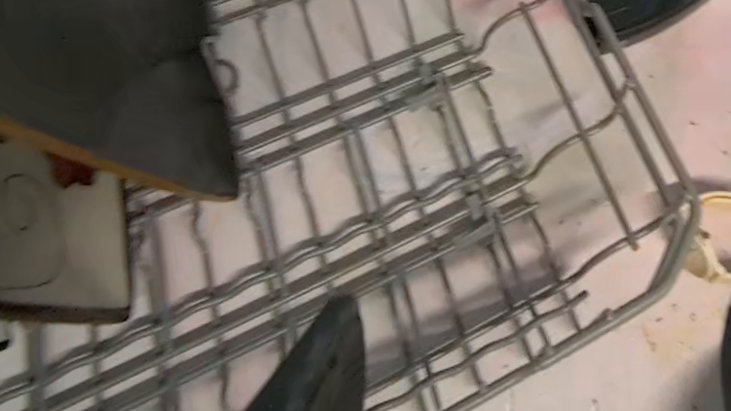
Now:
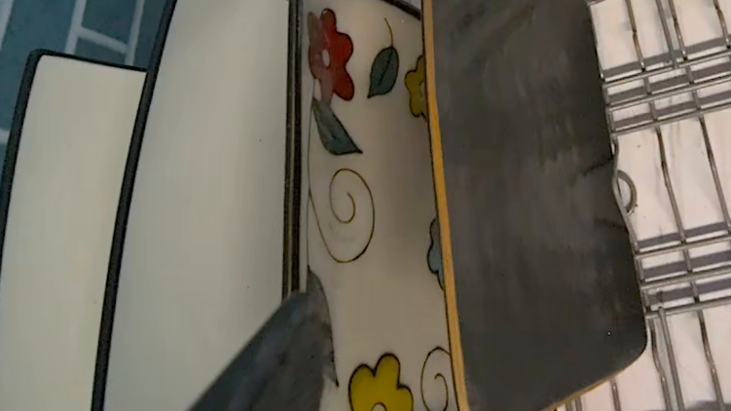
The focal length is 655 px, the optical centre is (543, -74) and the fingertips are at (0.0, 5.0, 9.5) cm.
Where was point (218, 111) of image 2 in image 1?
out of view
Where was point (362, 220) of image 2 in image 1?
out of view
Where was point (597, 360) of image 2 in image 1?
[160, 161]
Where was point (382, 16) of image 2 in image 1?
out of view
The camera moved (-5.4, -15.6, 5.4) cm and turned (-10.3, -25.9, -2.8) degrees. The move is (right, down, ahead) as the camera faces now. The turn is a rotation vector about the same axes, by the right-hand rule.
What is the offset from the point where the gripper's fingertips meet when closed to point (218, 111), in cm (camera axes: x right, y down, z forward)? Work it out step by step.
Same point in image 1: out of view, so can't triangulate
Depth by eye ~ 31.3 cm
Right of the camera ~ -15.5 cm
Down from the camera ~ 8.2 cm
Offset = (right, down, depth) - fingertips = (-15.5, 8.2, 31.3) - (0.0, 5.0, 9.5) = (-15.5, 3.2, 21.8) cm
Is that point where the fingertips would close? no
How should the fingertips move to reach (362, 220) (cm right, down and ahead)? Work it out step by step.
Same point in image 1: out of view, so can't triangulate
Depth by eye ~ 28.8 cm
Right of the camera ~ -7.9 cm
Down from the camera ~ 12.0 cm
Offset = (right, down, depth) - fingertips = (-7.9, 12.0, 28.8) - (0.0, 5.0, 9.5) = (-7.9, 7.0, 19.3) cm
Is that point where the fingertips would close? no
